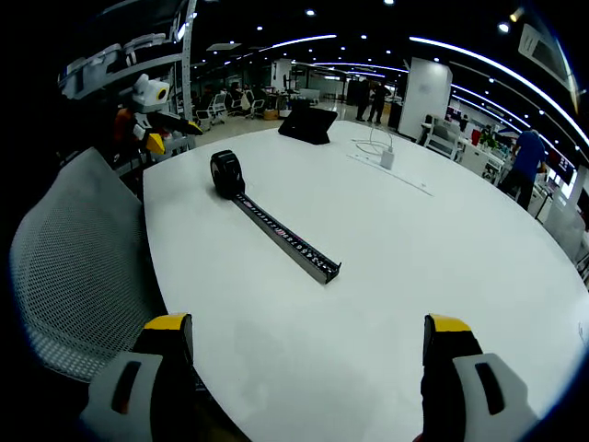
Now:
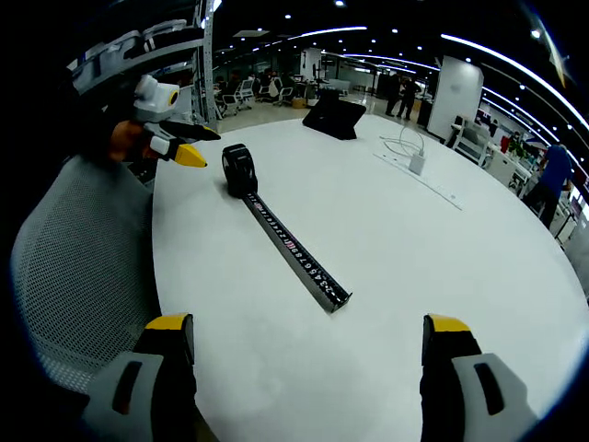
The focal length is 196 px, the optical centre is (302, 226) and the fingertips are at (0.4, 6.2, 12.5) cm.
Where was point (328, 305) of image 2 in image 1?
[321, 277]
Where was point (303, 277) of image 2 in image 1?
[296, 257]
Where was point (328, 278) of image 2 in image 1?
[318, 255]
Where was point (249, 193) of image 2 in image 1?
[238, 194]
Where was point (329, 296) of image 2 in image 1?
[320, 268]
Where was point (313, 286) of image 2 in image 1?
[305, 264]
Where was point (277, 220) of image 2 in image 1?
[266, 214]
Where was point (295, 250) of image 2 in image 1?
[286, 236]
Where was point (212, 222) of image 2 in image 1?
[204, 221]
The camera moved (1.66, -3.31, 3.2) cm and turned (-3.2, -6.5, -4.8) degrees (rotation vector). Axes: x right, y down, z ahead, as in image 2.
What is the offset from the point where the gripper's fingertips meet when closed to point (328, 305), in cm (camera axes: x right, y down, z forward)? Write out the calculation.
Same point in image 1: (321, 277)
Lens distortion: too large to triangulate
Estimated depth ≈ 19.7 cm
Right of the camera ≈ 2.8 cm
Down from the camera ≈ 8.6 cm
From the fingertips = (right, down, depth) - fingertips = (2.8, 8.6, 19.7) - (0.4, 6.2, 12.5) = (2.4, 2.4, 7.2) cm
Between the fingers? no
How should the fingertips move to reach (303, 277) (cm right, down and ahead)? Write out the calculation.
Same point in image 1: (296, 257)
Lens distortion: small
Without the rotation = (296, 257) rotated by (3.2, 6.5, 4.8) degrees = (316, 246)
Parallax in y = 246 - 277 = -31 px
Pixels from centre = 246 - 226 = 20 px
Depth = (focal length * move down - pixels from centre * move ahead) / parallax = (196 * (-3.31) - 20 * 3.2) / (-31) = (-648.76 - 64) / (-31) = -712.76 / (-31) = 23.0 cm
Right of the camera ≈ 0.1 cm
Down from the camera ≈ 6.2 cm
From the fingertips = (right, down, depth) - fingertips = (0.1, 6.2, 23.0) - (0.4, 6.2, 12.5) = (-0.3, 0.0, 10.5) cm
Between the fingers? no
